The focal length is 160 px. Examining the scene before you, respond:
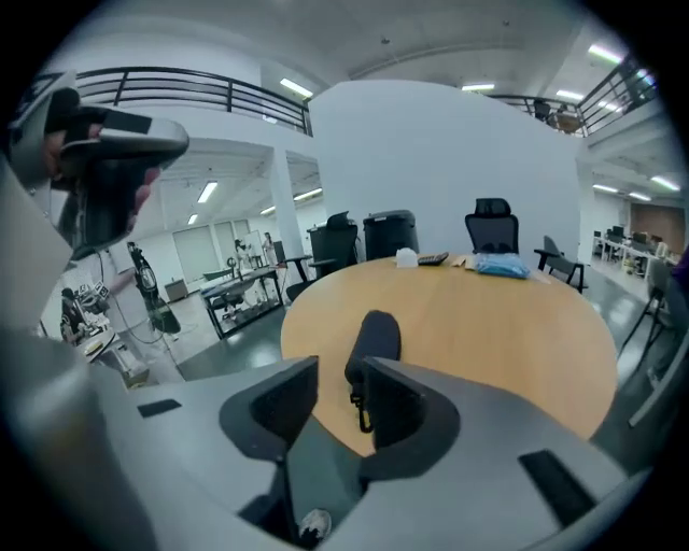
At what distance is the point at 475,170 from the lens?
4.457ft

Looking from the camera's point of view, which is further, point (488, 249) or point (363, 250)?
point (363, 250)

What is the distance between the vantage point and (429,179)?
1658 millimetres

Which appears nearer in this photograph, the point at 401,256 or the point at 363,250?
the point at 401,256

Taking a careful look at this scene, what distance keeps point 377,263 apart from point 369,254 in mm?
1067

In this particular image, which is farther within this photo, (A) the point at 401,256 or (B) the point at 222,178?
(B) the point at 222,178

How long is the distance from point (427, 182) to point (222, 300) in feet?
10.461

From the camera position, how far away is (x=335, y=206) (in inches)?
96.32

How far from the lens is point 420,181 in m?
1.720

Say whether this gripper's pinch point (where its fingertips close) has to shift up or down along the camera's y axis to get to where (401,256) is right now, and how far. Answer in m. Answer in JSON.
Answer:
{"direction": "up", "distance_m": 0.134}

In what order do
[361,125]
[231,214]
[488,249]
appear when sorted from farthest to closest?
[231,214] > [361,125] > [488,249]

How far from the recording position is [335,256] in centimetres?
147.8

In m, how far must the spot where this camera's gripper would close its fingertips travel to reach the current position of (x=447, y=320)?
0.300

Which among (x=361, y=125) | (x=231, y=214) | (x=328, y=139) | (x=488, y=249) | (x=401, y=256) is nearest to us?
(x=401, y=256)

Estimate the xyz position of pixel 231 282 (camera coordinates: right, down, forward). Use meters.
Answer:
(-1.433, 0.093, 1.838)

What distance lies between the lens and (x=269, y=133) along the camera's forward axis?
5.412ft

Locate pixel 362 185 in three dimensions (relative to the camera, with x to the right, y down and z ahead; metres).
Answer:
(0.252, -1.258, 2.106)

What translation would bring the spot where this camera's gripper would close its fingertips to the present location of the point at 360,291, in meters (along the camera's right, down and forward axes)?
(0.059, 0.000, 0.426)

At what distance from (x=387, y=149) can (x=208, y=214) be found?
4857 millimetres

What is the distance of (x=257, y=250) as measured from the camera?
13.943ft

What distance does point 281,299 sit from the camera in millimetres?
2219

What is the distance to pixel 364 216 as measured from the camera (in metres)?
2.241

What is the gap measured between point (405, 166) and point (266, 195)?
11.767 ft

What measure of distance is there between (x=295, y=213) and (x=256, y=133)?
1198mm

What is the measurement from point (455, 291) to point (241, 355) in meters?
1.769

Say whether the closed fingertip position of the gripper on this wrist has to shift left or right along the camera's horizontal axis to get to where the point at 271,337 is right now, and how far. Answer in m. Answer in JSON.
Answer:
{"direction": "left", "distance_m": 0.759}

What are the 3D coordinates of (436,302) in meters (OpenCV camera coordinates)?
(0.231, 0.070, 0.373)
